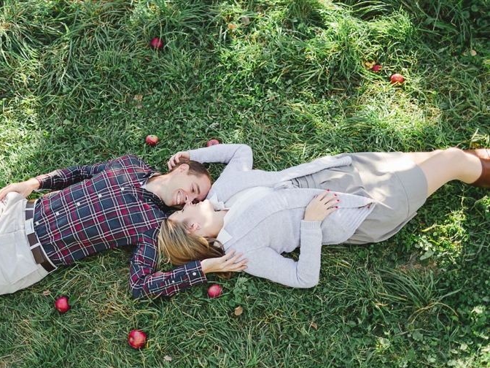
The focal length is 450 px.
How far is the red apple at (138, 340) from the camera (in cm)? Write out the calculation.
Endpoints: (137, 329), (137, 349)
Physical size ≈ 17.0 cm
Size in the image = 349 − 329 = 20 px
Depth = focal length × physical size ÷ size in the image = 450 × 17.0 ÷ 20 = 382.5 cm
